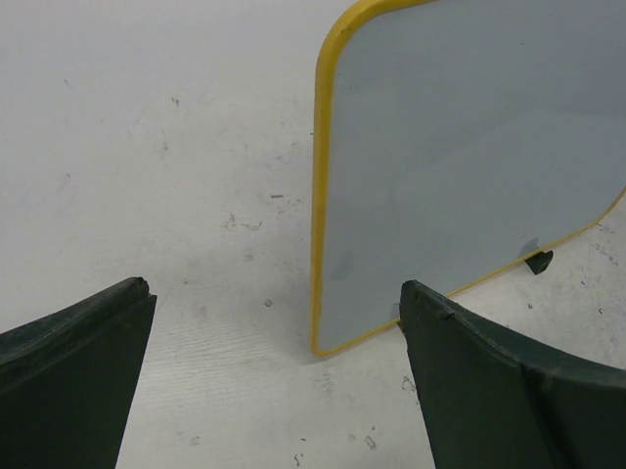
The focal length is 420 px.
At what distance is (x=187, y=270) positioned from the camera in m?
0.380

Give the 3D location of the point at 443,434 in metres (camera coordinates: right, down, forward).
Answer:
(0.033, 0.051, 0.108)

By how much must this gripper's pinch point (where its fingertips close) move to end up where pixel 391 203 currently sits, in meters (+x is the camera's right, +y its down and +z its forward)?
(0.058, -0.036, 0.096)

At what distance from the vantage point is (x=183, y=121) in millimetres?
442

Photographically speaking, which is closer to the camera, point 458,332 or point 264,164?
point 458,332

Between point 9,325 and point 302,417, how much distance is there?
256mm

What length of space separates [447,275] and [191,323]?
8.80 inches

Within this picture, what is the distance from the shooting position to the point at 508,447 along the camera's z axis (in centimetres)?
7.6

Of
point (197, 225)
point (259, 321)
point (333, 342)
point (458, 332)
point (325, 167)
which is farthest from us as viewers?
point (197, 225)

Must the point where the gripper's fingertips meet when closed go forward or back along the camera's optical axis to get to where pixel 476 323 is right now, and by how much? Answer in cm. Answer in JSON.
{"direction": "back", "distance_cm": 4.7}

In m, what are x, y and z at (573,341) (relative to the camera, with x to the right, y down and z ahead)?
(0.254, 0.104, 0.423)

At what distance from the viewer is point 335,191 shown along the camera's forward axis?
0.689 feet

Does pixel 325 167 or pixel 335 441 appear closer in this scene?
pixel 325 167

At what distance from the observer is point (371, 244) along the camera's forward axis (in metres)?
0.264

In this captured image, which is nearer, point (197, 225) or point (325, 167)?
point (325, 167)

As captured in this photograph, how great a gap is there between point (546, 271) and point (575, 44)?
28.3 centimetres

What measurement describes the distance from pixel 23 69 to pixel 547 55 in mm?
484

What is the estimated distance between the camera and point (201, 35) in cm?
49.4

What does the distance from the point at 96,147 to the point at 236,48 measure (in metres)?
0.201

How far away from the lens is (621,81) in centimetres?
27.7

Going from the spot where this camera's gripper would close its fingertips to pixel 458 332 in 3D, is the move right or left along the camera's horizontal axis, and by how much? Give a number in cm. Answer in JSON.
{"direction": "right", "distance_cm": 4.7}

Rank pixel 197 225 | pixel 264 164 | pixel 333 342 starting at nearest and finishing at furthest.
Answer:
pixel 333 342 < pixel 197 225 < pixel 264 164

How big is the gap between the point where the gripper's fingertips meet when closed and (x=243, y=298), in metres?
0.239

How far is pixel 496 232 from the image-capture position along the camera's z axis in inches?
13.68

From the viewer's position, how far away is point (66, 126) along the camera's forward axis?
415 mm

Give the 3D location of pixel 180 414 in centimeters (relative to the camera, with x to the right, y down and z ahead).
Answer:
(-10.7, 14.6, 33.3)

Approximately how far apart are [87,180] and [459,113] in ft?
1.122
